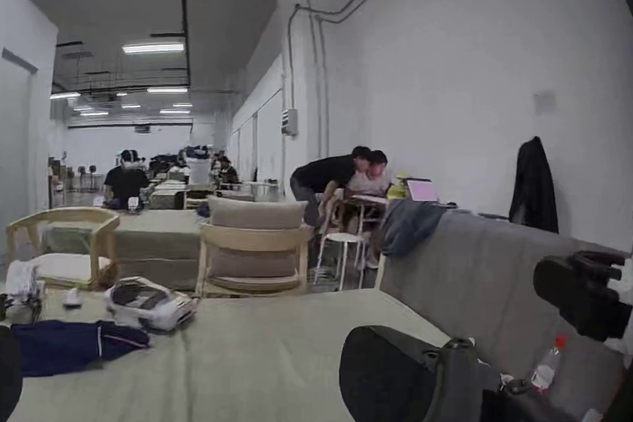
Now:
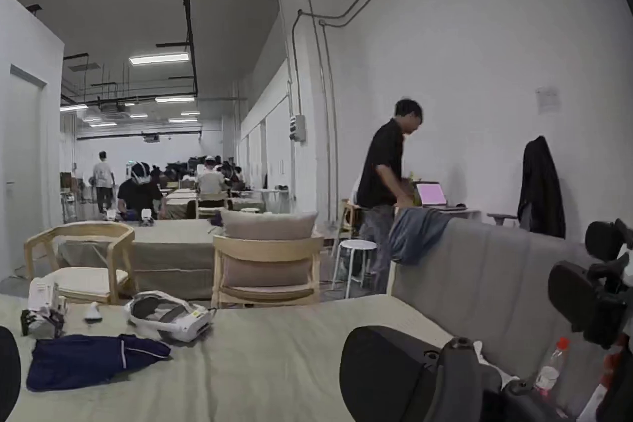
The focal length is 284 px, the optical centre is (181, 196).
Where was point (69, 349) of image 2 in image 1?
[45, 335]
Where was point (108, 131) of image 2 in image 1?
[99, 121]
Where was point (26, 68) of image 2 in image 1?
[18, 53]
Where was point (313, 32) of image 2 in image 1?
[309, 26]
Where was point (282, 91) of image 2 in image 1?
[276, 85]
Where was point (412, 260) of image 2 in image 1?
[402, 253]
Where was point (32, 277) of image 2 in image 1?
[11, 260]
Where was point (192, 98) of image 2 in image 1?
[185, 89]
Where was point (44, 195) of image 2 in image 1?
[31, 182]
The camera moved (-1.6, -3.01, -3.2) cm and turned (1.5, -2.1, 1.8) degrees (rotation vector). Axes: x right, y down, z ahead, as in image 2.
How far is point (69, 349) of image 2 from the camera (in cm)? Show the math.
Same point in image 1: (45, 335)
Lens distortion: too large to triangulate
Depth ~ 64.1 cm
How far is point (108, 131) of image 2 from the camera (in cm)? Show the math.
Same point in image 1: (99, 121)
Lens distortion: small
Corrected for the turn = (99, 121) rotated by (-1.5, 2.1, -1.8) degrees = (108, 132)
Disparity in y = 132 - 131 = 1 px, too small to triangulate
Depth ~ 769.1 cm
